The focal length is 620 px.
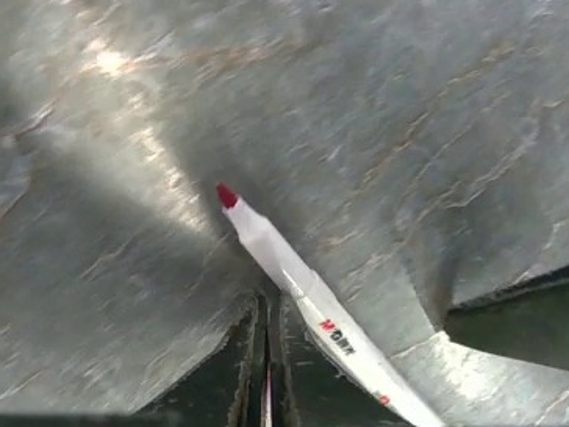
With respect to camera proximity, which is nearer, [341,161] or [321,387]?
[321,387]

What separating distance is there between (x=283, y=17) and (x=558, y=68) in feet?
0.299

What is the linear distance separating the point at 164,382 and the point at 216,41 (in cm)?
7.9

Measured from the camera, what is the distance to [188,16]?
123 mm

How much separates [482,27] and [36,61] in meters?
0.110

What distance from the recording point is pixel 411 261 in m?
0.173

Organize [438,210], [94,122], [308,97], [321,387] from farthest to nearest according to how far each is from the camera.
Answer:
[438,210]
[308,97]
[94,122]
[321,387]

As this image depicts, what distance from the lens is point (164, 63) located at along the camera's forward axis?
0.124 metres

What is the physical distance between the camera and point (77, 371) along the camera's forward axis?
0.134m

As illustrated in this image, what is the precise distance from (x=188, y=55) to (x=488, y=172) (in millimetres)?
96

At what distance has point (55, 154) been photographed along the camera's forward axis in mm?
119

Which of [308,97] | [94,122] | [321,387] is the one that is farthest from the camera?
[308,97]

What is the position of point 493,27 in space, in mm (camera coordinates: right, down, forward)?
(54, -49, 162)

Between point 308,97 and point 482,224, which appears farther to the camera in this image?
point 482,224

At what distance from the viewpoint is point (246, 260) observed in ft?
0.480

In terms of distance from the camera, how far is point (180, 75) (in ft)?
0.414

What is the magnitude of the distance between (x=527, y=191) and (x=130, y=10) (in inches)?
5.07

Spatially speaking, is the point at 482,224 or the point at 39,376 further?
the point at 482,224

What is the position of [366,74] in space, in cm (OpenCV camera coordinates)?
(1.9, -3.3, 14.7)

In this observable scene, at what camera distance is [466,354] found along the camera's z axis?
0.197 m

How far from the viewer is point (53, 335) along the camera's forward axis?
0.423 ft

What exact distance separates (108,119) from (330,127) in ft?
0.172

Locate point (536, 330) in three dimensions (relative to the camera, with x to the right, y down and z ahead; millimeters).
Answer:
(68, 32, 165)
